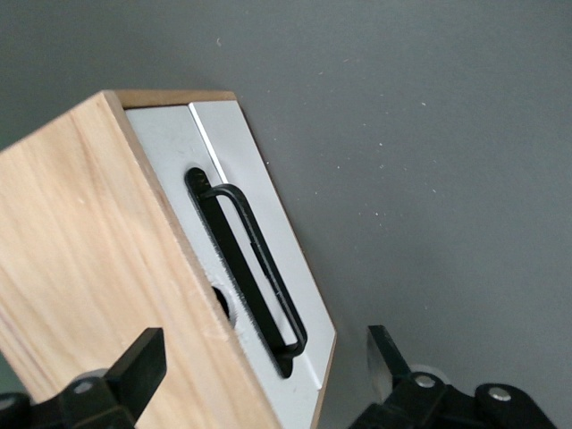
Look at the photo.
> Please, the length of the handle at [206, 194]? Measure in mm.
165 mm.
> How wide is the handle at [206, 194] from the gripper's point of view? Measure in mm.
36 mm.
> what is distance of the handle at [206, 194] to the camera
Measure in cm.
27.6 cm.
